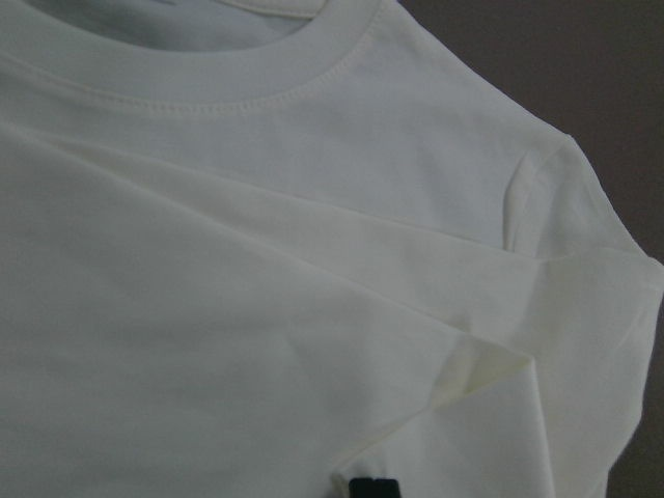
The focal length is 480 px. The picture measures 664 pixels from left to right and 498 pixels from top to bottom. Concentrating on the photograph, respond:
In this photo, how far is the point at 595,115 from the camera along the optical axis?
0.264 meters

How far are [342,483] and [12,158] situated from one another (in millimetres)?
145

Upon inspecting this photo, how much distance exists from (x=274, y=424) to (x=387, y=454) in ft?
0.132

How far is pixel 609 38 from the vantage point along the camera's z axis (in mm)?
289

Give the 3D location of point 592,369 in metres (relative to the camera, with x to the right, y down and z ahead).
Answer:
(0.107, 0.050, 0.197)

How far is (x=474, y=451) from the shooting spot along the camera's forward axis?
170 millimetres

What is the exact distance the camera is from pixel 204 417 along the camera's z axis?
0.480 ft

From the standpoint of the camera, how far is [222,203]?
6.59 inches

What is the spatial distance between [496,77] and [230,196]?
0.506 ft

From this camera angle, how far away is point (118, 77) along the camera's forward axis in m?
0.166

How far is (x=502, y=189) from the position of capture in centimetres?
22.2

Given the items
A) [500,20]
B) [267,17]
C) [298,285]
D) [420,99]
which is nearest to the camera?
[298,285]

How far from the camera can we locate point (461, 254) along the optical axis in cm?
20.3

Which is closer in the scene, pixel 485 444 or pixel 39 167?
pixel 39 167

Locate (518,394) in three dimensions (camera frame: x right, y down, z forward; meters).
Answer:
(0.069, 0.055, 0.178)

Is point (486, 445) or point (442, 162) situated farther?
point (442, 162)

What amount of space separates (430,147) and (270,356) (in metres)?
0.115

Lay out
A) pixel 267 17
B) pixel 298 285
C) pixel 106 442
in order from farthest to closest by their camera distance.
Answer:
pixel 267 17, pixel 298 285, pixel 106 442

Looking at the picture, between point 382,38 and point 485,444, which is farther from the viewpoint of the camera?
point 382,38

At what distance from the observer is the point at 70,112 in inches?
6.16

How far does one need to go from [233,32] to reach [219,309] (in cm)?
10.9

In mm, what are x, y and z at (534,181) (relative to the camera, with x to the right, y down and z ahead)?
(97, -32, 231)

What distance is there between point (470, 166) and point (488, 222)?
27mm
